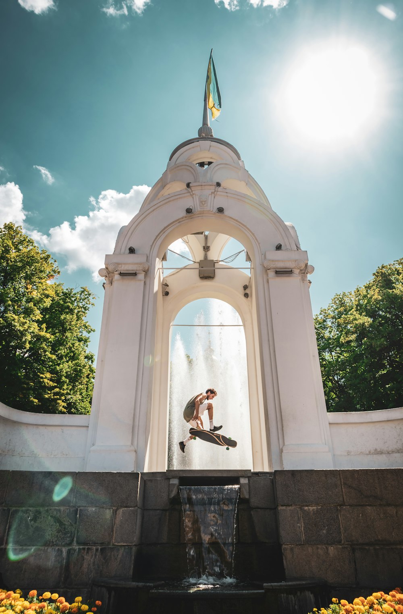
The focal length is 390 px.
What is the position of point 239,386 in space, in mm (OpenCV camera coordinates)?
(1440, 3002, 14922)

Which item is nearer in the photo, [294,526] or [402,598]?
[402,598]

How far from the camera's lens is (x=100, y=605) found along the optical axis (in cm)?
480

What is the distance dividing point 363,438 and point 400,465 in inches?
33.0

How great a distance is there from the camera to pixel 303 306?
9.91 m

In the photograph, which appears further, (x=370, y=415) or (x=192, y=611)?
(x=370, y=415)

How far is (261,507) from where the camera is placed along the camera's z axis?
634cm

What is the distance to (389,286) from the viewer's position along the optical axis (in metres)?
22.0

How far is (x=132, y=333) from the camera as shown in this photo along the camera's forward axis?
378 inches

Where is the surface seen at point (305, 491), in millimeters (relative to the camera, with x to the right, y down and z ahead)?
(1567, 2786, 5957)

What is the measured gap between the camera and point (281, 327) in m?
9.64

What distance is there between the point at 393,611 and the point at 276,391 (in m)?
5.21

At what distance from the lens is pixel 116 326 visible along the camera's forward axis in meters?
9.73

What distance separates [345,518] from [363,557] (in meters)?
0.51

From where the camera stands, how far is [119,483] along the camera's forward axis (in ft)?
20.0

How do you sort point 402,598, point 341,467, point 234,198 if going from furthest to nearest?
point 234,198, point 341,467, point 402,598

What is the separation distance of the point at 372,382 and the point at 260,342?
1319cm

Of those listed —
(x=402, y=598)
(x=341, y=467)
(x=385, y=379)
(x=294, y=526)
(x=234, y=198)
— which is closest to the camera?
(x=402, y=598)

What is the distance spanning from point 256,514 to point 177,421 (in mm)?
10657

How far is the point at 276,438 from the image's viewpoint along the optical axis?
8.56 meters

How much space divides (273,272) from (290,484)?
18.4ft

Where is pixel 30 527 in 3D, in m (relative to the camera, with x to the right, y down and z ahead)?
(-2.50, 3.23, 5.78)

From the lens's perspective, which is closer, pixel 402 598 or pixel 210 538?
pixel 402 598
